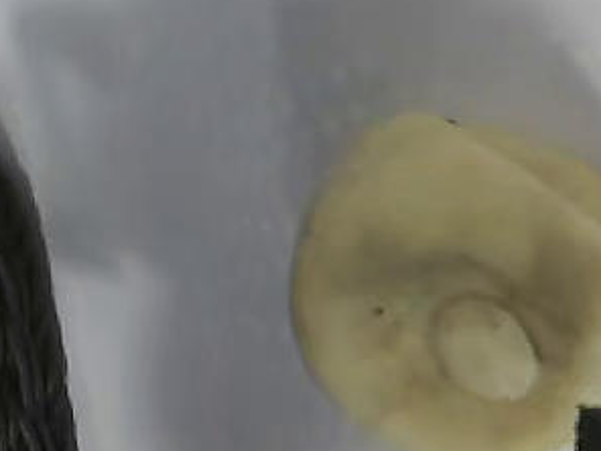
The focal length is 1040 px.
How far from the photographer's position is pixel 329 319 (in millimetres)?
171

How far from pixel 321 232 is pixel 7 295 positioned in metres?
0.075

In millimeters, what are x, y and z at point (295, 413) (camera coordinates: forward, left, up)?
(222, 1, -40)

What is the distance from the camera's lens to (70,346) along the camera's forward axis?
0.785ft

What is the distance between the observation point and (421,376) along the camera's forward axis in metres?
0.165

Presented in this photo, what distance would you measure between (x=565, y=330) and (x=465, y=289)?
0.016 metres

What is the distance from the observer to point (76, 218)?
0.235m

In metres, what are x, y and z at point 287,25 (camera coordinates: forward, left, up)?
(0.202, 0.003, 0.039)

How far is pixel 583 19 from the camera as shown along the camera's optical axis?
0.589 ft

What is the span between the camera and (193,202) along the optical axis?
0.222 metres

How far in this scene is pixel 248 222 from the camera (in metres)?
0.216

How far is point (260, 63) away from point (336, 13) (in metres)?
0.019

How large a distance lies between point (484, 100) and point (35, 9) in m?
0.104

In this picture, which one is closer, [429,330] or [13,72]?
[429,330]

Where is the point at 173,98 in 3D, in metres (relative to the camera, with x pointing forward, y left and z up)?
(0.217, 0.027, 0.027)

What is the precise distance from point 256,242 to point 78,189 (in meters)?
0.046

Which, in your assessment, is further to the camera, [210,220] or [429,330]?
[210,220]

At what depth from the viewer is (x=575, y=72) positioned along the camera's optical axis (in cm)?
18.1

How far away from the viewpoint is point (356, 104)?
0.197 metres
